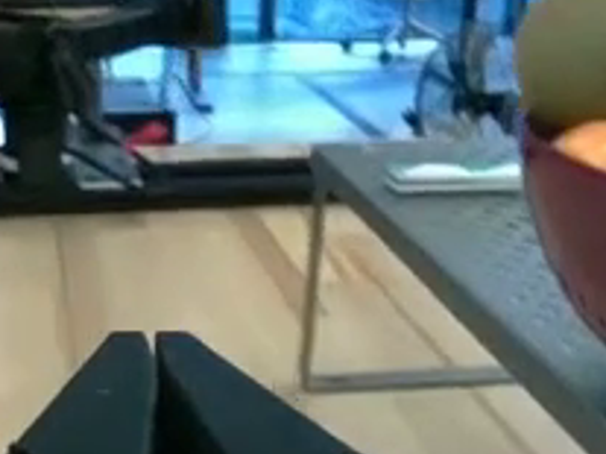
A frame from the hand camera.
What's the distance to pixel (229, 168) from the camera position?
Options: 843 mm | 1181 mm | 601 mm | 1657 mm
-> 843 mm
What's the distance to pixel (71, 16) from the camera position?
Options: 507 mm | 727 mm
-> 727 mm
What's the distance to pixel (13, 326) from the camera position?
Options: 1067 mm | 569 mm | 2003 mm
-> 569 mm
